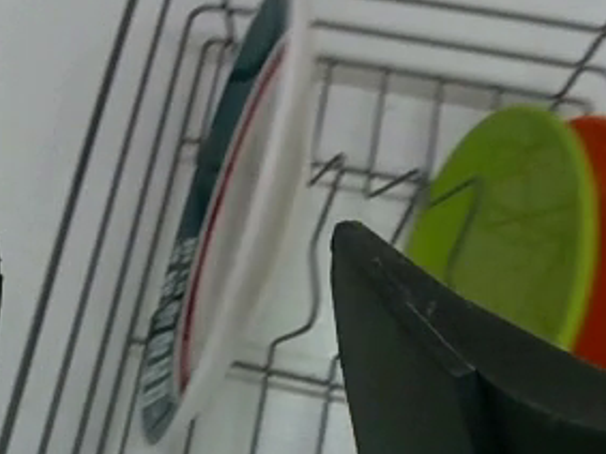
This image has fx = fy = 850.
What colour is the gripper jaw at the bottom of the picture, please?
The gripper jaw is dark grey.
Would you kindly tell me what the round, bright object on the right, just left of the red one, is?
A lime green plate.
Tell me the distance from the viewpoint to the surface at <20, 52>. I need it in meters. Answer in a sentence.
The surface at <20, 52> appears at a camera distance of 0.485 m.
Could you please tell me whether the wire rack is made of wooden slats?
No, it's made of thin metal wires.
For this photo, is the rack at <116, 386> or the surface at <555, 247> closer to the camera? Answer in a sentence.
Between the rack at <116, 386> and the surface at <555, 247>, the one more in the foreground is the surface at <555, 247>.
